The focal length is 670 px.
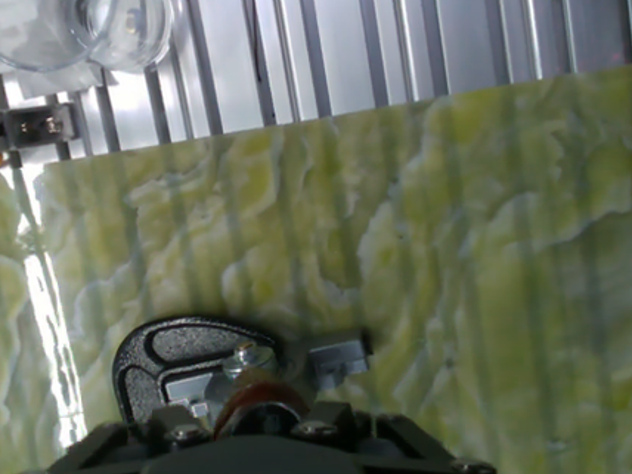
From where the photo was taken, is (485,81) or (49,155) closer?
(485,81)

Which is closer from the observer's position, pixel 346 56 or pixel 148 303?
pixel 346 56

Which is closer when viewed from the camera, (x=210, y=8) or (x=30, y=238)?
(x=210, y=8)

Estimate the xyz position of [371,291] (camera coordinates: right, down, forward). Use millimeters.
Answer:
(40, 40, 491)

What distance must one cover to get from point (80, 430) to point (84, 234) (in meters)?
0.162

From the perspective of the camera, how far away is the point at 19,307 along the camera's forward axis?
20.39 inches

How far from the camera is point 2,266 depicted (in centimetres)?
51.3

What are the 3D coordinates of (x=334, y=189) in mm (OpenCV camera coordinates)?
(13, -34, 481)

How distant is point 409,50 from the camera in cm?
46.2

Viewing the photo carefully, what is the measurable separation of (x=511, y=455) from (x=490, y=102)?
0.833 ft

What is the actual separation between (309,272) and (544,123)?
0.624ft

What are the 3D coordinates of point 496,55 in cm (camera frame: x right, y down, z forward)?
(12.0, -12.2, 45.8)

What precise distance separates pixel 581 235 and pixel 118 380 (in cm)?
35.4

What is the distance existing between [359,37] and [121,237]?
0.228 m

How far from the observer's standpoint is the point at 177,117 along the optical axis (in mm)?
483

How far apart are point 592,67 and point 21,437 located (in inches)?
20.15

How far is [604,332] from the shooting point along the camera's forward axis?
1.581ft

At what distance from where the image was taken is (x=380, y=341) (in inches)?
19.56

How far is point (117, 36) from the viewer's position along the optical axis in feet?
1.486

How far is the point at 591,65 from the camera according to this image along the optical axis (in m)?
0.454

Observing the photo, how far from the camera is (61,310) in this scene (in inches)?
20.29
